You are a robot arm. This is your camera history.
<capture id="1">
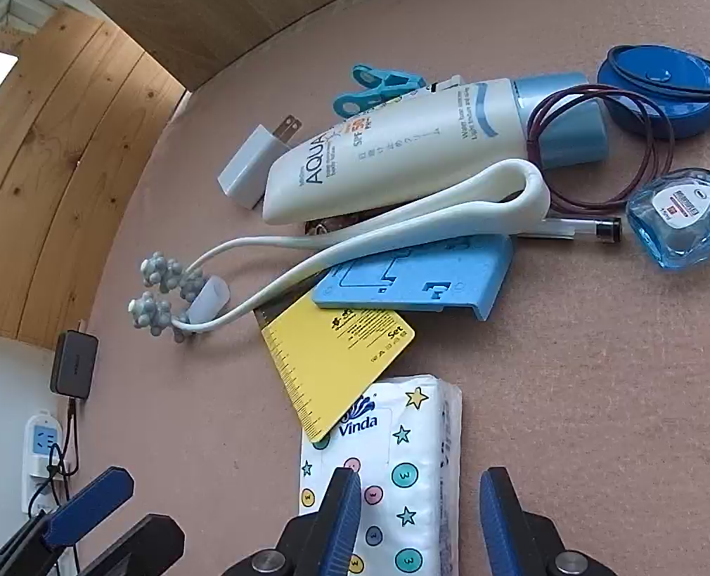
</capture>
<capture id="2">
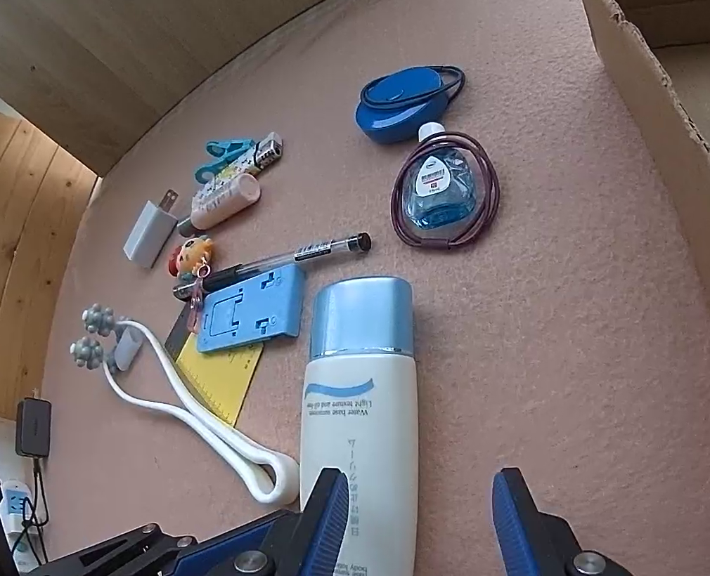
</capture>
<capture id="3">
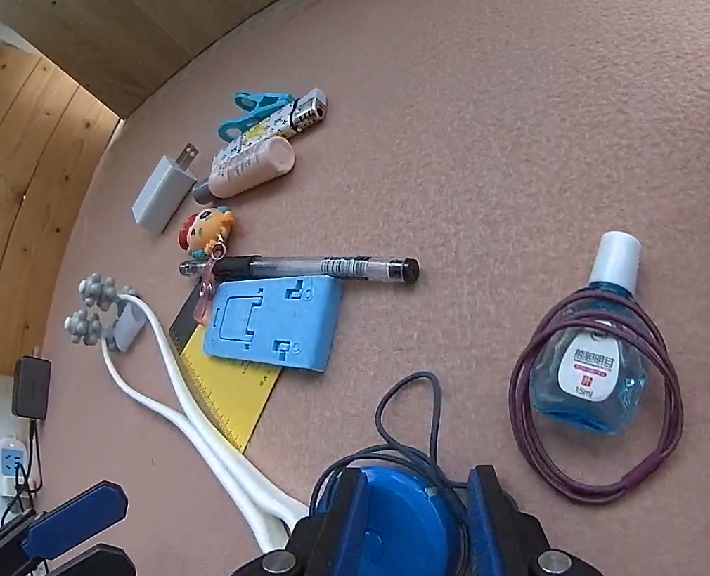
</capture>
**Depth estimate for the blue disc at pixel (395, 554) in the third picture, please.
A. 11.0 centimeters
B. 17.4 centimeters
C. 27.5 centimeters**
A

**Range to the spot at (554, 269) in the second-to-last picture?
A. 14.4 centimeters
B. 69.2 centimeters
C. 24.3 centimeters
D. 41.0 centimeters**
A

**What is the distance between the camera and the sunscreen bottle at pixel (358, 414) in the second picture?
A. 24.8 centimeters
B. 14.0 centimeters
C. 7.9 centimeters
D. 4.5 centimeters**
B

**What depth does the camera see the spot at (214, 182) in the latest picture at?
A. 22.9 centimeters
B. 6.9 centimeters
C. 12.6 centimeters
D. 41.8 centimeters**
A

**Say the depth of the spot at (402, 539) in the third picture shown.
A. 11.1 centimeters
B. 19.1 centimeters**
A

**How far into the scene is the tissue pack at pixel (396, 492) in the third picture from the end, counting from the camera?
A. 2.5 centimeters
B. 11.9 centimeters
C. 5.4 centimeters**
B

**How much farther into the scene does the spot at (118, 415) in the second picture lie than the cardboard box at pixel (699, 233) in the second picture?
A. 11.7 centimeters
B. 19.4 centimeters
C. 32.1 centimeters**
B

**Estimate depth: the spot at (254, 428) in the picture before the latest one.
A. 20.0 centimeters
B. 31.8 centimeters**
A

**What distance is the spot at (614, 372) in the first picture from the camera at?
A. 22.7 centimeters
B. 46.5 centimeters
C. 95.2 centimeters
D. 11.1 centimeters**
D

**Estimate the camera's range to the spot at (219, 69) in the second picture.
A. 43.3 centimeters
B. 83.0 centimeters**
A

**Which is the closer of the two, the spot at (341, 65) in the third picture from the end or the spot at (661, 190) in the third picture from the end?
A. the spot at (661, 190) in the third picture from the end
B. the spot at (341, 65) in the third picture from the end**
A

